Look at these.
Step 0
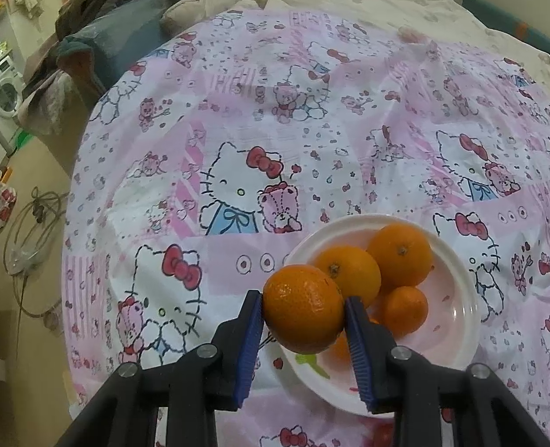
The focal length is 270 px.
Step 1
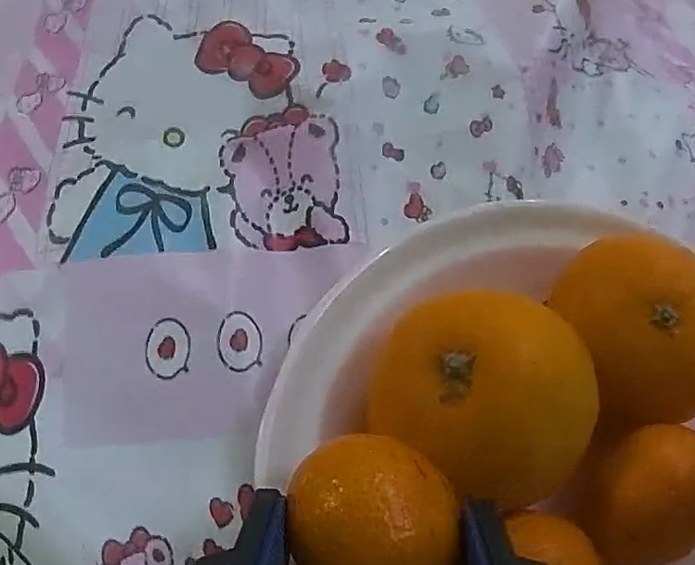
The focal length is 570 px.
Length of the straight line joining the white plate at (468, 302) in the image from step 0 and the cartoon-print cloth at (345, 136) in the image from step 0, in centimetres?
25.3 cm
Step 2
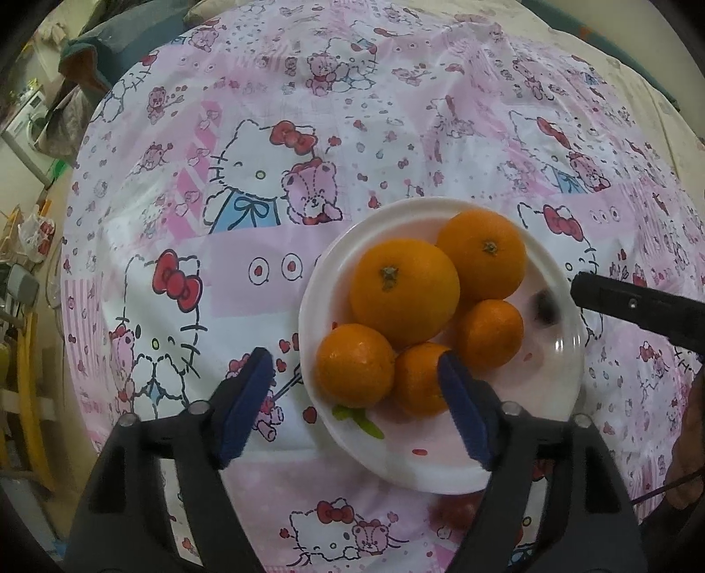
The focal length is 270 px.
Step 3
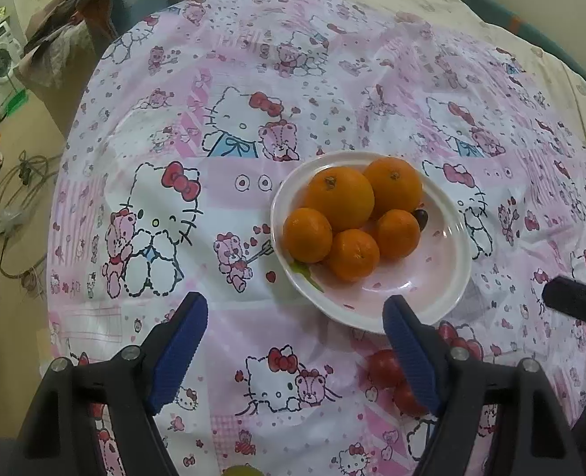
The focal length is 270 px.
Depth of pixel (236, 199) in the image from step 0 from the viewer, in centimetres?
29.1 cm
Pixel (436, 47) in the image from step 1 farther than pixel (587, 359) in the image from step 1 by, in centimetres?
9.0 cm
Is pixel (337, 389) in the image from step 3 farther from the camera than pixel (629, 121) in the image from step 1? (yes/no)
no
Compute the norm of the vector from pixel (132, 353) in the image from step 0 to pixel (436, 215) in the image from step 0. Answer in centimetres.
34.8 cm
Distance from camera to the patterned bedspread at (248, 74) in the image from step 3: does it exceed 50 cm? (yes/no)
no
